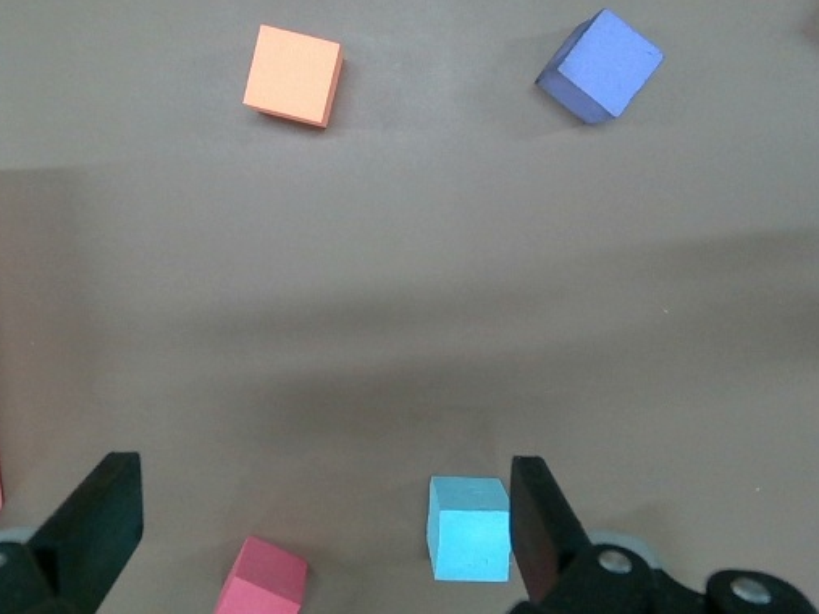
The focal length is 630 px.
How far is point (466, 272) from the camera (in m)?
0.532
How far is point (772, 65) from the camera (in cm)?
52.0
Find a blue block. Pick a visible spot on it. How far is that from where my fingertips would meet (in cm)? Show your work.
Where the fingertips would meet: pixel (329, 470), depth ~ 16.4 cm
Blue block: pixel (606, 60), depth ~ 45.5 cm
Forward = object depth - fingertip depth = 45.5 - 16.4 = 29.1 cm
Right of the fingertips ~ 18.4 cm
Down from the fingertips ~ -18.8 cm
Distance = sqrt(forward**2 + right**2 + down**2) = sqrt(29.1**2 + 18.4**2 + (-18.8)**2) = 39.2 cm
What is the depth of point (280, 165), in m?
0.520
